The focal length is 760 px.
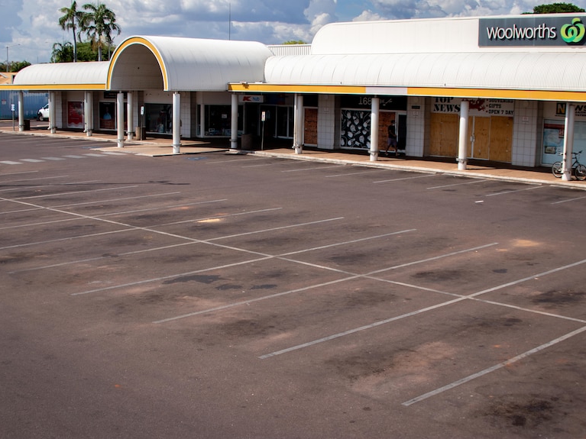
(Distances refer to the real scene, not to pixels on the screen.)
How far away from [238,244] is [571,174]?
16.6m

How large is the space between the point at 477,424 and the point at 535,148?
25944 millimetres

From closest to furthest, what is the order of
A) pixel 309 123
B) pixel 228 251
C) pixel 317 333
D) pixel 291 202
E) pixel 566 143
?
pixel 317 333 → pixel 228 251 → pixel 291 202 → pixel 566 143 → pixel 309 123

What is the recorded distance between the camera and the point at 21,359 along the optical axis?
968 cm

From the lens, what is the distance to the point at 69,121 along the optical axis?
57309 millimetres

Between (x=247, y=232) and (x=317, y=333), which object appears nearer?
(x=317, y=333)

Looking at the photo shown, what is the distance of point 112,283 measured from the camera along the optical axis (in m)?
13.6

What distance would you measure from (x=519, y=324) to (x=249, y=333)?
4.07m

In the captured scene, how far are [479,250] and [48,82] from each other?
4283 cm

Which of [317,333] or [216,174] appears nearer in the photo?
[317,333]

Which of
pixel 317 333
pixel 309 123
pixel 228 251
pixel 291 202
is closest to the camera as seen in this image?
pixel 317 333

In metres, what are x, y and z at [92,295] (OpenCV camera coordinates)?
(-3.42, 1.29, 12.89)

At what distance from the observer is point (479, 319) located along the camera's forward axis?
38.4 ft

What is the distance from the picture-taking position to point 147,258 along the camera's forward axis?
15659 mm

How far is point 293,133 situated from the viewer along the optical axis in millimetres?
41315

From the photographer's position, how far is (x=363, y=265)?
1519cm

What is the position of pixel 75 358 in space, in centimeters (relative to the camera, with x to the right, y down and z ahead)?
(-281, 180, 978)

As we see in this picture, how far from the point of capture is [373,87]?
3369 cm

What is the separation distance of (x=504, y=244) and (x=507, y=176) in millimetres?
12523

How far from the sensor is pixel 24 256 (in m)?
15.8

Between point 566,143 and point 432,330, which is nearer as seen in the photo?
point 432,330

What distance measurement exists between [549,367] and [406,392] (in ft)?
6.98

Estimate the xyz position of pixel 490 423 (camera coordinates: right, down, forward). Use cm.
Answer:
(206, 213, 794)
